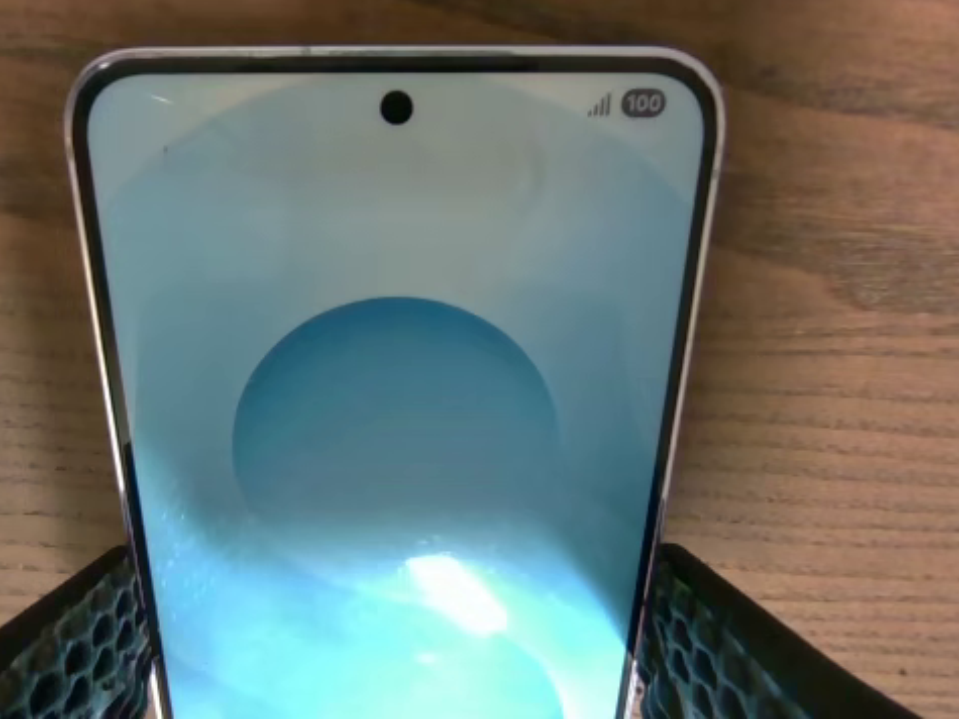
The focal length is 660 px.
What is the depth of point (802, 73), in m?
0.076
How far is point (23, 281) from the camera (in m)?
0.081
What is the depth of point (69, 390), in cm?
8.6
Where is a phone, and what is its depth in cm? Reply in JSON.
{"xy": [398, 223], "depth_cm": 7.5}
